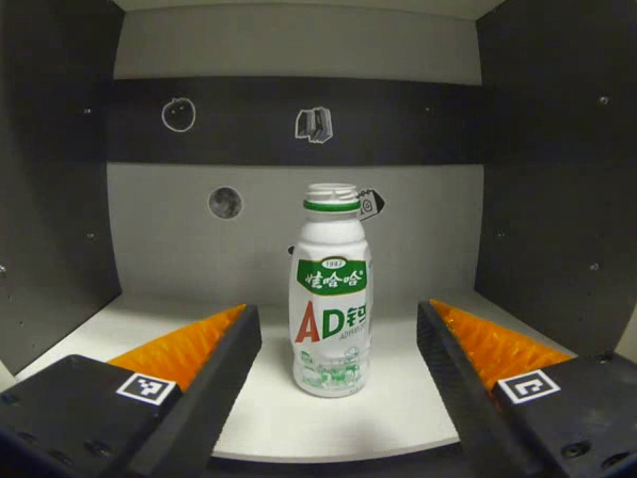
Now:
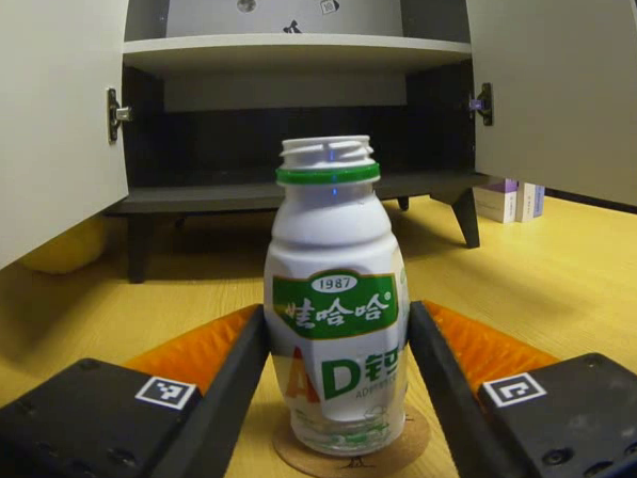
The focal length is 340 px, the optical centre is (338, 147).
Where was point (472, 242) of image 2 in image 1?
hidden
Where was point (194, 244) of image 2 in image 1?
hidden
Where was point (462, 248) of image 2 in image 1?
hidden
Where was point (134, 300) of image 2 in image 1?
hidden
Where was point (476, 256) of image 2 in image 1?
hidden
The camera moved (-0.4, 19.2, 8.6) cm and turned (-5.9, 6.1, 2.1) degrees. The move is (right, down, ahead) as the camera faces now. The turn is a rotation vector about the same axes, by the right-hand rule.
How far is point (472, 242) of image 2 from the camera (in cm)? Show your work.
In image 1: hidden, so can't triangulate
Depth ≈ 46.7 cm
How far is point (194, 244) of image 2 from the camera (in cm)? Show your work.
In image 1: hidden, so can't triangulate
Depth ≈ 51.2 cm
